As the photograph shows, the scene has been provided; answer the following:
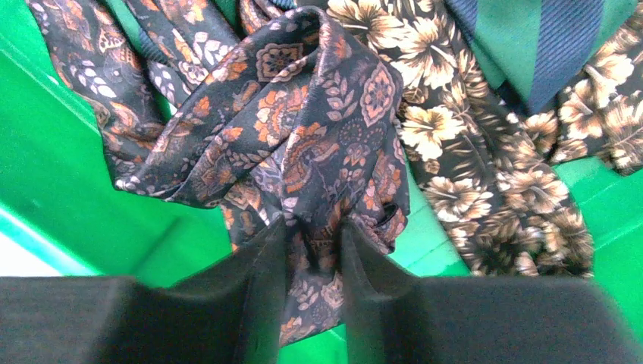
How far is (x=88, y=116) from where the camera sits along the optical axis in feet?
0.50

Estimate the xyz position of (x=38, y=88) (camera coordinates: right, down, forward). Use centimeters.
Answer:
(-13.0, -4.1, 14.6)

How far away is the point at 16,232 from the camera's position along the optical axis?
111mm

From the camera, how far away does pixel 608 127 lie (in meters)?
0.14

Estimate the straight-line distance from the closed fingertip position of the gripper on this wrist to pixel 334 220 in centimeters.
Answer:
2.9

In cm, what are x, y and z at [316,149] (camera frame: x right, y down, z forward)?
(-0.4, -1.0, 10.7)

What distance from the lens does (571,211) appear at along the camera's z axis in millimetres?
154

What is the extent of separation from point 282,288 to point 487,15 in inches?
4.69

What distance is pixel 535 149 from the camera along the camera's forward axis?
14.7 centimetres

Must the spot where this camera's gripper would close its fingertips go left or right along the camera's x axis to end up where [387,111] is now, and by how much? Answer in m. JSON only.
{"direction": "right", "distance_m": 0.027}

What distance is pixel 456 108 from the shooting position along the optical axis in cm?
13.5

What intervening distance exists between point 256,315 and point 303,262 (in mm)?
47

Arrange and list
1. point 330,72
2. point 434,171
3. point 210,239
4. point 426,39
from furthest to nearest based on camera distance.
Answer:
point 210,239
point 434,171
point 426,39
point 330,72

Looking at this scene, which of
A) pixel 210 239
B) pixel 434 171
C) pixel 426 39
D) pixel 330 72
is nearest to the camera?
pixel 330 72

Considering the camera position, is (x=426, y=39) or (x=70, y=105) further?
(x=70, y=105)

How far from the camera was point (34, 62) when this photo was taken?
0.477ft

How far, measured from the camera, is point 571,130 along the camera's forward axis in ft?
0.46

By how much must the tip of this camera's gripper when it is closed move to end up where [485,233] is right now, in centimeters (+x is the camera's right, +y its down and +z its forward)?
(8.6, 0.8, 1.6)

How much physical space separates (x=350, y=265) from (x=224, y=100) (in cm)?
7.5

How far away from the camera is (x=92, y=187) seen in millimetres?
138

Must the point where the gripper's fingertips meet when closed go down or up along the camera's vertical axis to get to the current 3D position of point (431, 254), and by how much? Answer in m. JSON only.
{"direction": "down", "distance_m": 0.023}

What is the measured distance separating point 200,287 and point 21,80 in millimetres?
146

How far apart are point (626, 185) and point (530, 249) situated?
0.191ft

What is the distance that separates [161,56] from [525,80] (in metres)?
0.14

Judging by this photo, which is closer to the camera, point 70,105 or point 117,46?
point 117,46

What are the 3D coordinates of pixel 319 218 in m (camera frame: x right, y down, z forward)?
(-0.003, 0.014, 0.116)

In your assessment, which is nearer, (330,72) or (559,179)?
(330,72)
